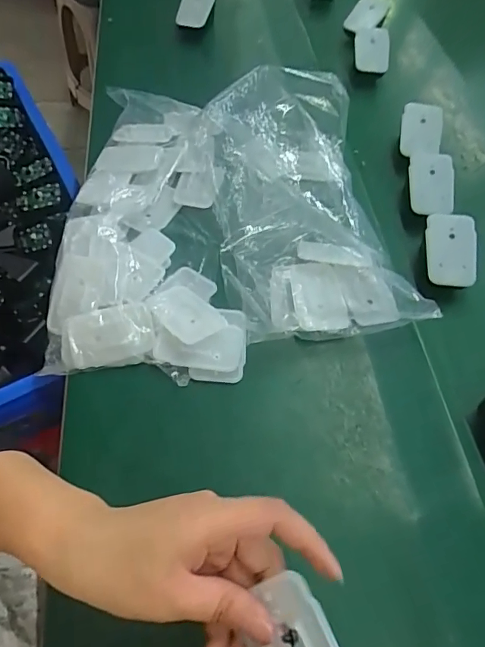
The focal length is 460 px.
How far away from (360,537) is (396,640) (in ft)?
0.198

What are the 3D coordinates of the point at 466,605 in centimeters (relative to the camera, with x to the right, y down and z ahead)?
(14.2, 17.9, 29.0)

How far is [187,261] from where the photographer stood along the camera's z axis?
429 mm

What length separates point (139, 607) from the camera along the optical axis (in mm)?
218

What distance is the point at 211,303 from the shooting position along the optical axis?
0.401 metres

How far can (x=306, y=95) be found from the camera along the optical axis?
480 millimetres

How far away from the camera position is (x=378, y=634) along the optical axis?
0.290m

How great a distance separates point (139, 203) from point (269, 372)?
8.36 inches

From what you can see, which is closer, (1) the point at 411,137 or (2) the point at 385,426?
(2) the point at 385,426

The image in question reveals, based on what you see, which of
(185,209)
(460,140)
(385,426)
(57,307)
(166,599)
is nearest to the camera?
(166,599)

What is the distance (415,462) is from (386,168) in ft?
1.055

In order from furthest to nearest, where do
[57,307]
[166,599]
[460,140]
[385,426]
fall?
[460,140] → [57,307] → [385,426] → [166,599]

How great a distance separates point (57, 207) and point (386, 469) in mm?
531

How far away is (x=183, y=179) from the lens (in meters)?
0.478

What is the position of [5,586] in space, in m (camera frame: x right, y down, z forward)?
(-0.169, 0.187, 0.326)

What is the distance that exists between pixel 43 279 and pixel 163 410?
0.345m

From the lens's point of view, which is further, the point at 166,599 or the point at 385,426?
the point at 385,426

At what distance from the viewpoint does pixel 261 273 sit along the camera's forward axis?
0.419 meters

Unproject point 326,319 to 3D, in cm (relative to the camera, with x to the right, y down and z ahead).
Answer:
(6.9, -0.4, 37.3)

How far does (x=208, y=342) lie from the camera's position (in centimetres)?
36.6

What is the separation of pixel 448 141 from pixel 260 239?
246 millimetres

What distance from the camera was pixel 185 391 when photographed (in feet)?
1.189

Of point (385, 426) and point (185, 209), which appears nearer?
point (385, 426)
